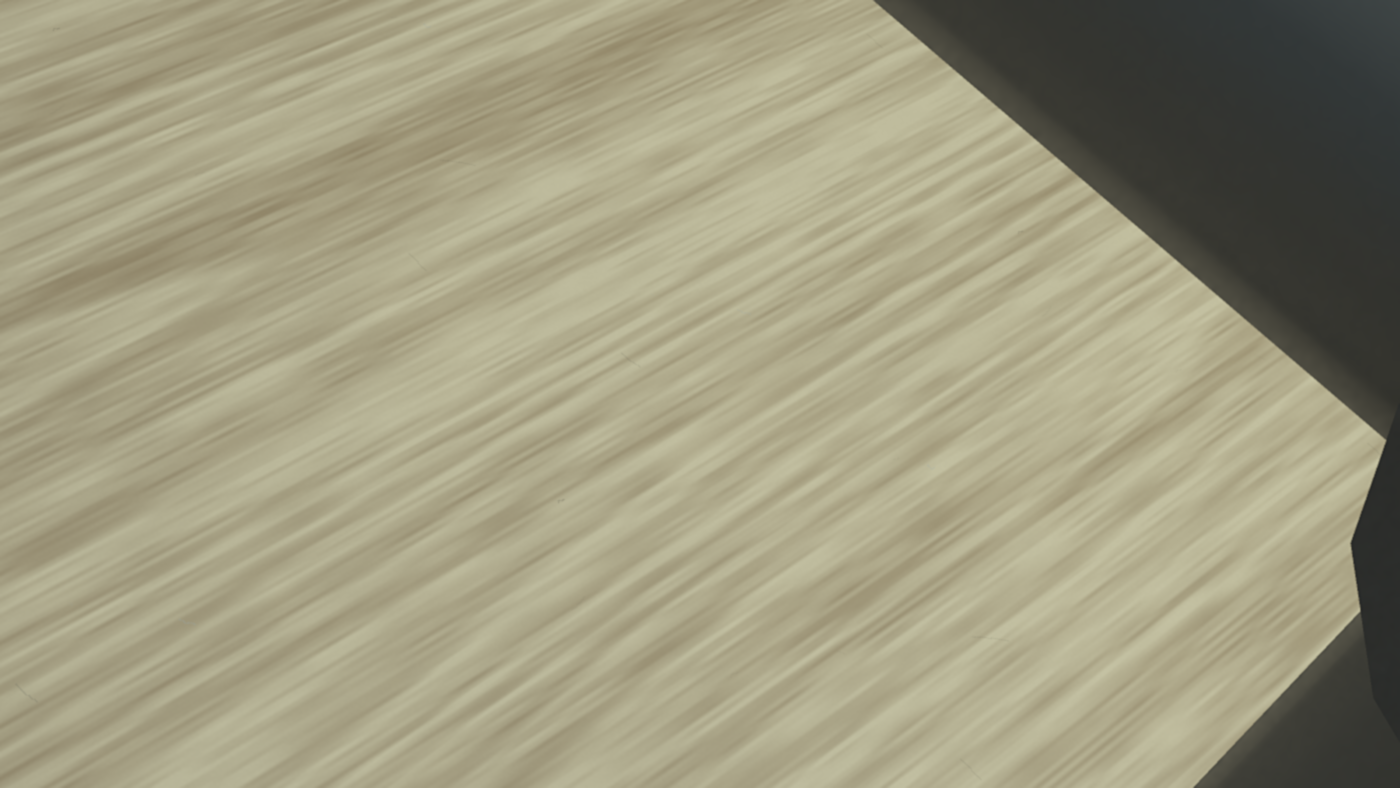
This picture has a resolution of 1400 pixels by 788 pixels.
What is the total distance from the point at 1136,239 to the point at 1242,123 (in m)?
0.550

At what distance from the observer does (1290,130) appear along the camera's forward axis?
1.021ft

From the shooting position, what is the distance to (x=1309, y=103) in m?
0.309

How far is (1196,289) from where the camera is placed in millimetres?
853

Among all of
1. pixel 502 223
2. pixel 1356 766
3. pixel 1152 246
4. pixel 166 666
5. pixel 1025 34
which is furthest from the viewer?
pixel 1152 246

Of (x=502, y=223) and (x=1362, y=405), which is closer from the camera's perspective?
(x=1362, y=405)

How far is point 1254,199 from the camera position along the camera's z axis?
0.316 metres

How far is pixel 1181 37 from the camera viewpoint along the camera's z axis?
322 millimetres

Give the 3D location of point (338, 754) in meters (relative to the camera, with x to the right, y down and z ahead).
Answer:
(-0.079, 0.079, 0.642)

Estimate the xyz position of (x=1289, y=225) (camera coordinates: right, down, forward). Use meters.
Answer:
(0.063, -0.018, 0.312)

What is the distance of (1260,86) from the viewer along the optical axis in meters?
0.314

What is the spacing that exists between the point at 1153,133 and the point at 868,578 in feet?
1.342

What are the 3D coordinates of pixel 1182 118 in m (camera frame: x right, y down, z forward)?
(0.053, -0.030, 0.322)

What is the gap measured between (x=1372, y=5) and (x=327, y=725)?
38.9 cm

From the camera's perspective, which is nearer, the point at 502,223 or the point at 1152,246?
the point at 502,223

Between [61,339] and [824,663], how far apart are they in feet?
0.654

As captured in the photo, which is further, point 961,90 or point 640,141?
point 961,90

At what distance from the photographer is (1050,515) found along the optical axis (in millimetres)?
766

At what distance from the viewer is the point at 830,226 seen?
822 mm

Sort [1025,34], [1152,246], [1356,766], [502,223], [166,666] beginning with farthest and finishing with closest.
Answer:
[1152,246] → [502,223] → [166,666] → [1025,34] → [1356,766]

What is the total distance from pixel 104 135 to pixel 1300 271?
49.8 cm

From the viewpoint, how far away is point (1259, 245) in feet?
1.045
